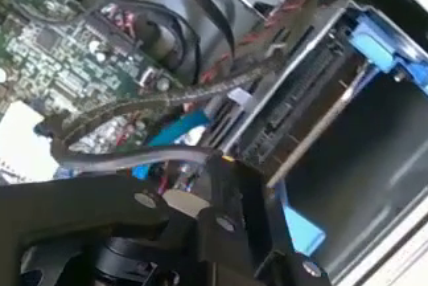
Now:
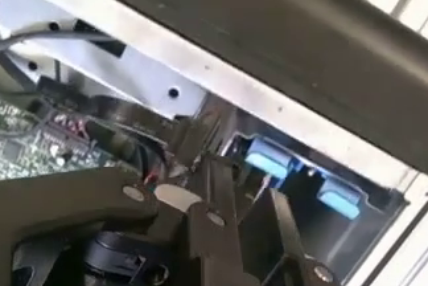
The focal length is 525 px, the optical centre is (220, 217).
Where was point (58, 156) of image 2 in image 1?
[98, 52]
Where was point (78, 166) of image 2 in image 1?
[116, 70]
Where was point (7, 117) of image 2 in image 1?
[48, 0]
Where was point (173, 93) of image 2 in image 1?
out of view
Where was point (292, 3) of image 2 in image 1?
out of view
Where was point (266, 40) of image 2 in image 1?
out of view
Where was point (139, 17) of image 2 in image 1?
out of view
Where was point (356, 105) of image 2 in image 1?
out of view
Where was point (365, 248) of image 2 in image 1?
out of view
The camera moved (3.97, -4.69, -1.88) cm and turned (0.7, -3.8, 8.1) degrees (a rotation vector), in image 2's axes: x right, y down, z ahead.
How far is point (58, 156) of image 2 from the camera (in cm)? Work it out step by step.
Same point in image 1: (98, 52)
Lens distortion: small
With the camera's turn undone = (98, 52) rotated by (-0.7, 3.8, -8.1) degrees = (113, 77)
Shift in y = 77 - 156 = -79 px
Pixels from centre = 77 - 217 = -140 px
Depth = (focal length × move down - pixels from centre × move ahead) / shift = (525 × (-4.69) - (-140) × (-1.88)) / (-79) = (-2462.25 - 263.2) / (-79) = -2725.45 / (-79) = 34.5 cm
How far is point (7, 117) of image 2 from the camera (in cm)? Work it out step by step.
Same point in image 1: (48, 0)
Lens distortion: small
With the camera's turn undone = (48, 0) rotated by (-0.7, 3.8, -8.1) degrees = (59, 35)
Shift in y = 35 - 117 = -82 px
Pixels from centre = 35 - 217 = -182 px
Depth = (focal length × move down - pixels from centre × move ahead) / shift = (525 × (-4.69) - (-182) × (-1.88)) / (-82) = (-2462.25 - 342.16) / (-82) = -2804.41 / (-82) = 34.2 cm
